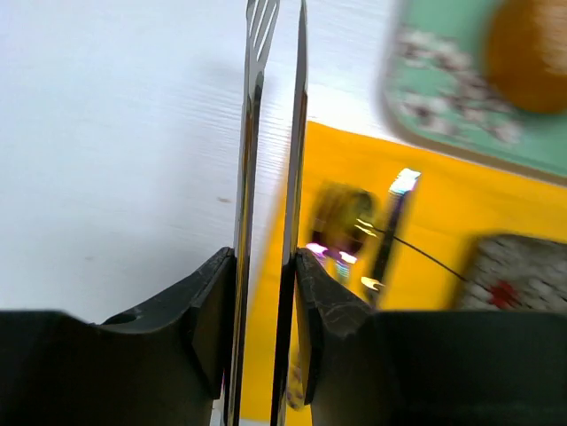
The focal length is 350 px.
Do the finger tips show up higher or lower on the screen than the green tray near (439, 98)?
Lower.

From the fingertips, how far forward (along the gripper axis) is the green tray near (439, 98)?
About 19.0 cm.

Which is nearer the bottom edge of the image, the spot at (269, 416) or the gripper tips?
The spot at (269, 416).

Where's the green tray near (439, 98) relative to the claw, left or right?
Right.

